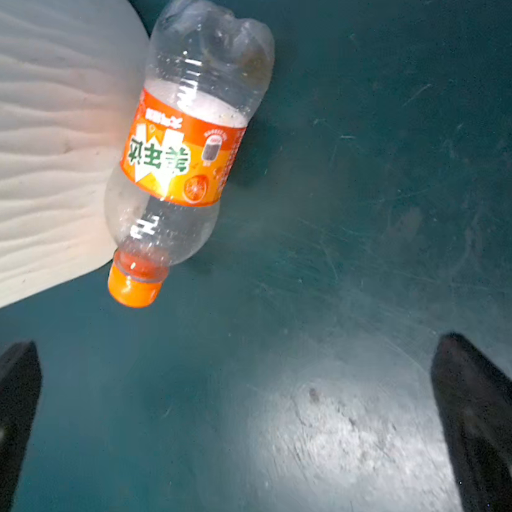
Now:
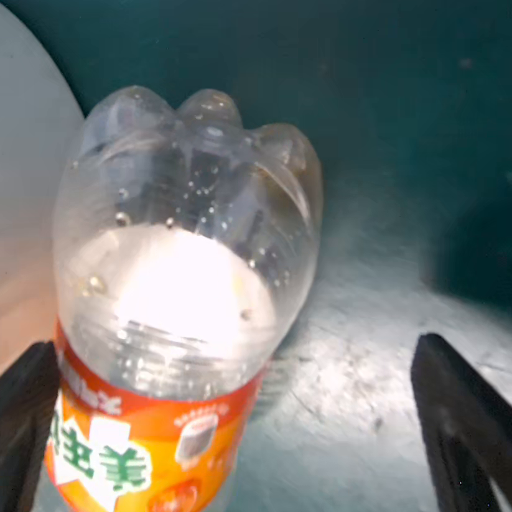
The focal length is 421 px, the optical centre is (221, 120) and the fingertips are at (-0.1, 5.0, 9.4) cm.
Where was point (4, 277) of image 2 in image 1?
[106, 92]
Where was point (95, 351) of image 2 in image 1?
[168, 91]
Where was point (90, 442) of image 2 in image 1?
[162, 146]
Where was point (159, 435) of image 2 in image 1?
[196, 140]
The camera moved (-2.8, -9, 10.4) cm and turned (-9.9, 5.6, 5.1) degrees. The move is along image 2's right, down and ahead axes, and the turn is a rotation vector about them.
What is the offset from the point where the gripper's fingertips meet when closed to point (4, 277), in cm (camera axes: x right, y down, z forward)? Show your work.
Same point in image 1: (106, 92)
Lens distortion: small
Corrected for the turn = (106, 92) rotated by (9.9, -5.6, -5.1) degrees = (51, 28)
Parallax in y = 28 - 277 = -249 px
Pixels from centre = 28 - 120 = -92 px
Depth = (focal length * move down - pixels from centre * move ahead) / parallax = (421 * (-9) - (-92) * 10.4) / (-249) = (-3789 - (-956.8)) / (-249) = -2832.2 / (-249) = 11.4 cm
Right of the camera ~ -5.9 cm
Down from the camera ~ 4.0 cm
From the fingertips = (right, down, depth) - fingertips = (-5.9, 4.0, 11.4) - (-0.1, 5.0, 9.4) = (-5.8, -1.0, 2.0) cm
Between the fingers? no
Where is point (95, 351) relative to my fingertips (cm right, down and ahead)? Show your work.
Same point in image 1: (168, 91)
Lens distortion: small
Corrected for the turn = (168, 91) rotated by (9.9, -5.6, -5.1) degrees = (118, 22)
Parallax in y = 22 - 351 = -329 px
Pixels from centre = 22 - 120 = -98 px
Depth = (focal length * move down - pixels from centre * move ahead) / parallax = (421 * (-9) - (-98) * 10.4) / (-329) = (-3789 - (-1019.2)) / (-329) = -2769.8 / (-329) = 8.4 cm
Right of the camera ~ -2.5 cm
Down from the camera ~ 4.3 cm
From the fingertips = (right, down, depth) - fingertips = (-2.5, 4.3, 8.4) - (-0.1, 5.0, 9.4) = (-2.4, -0.7, -1.0) cm
Between the fingers? maybe
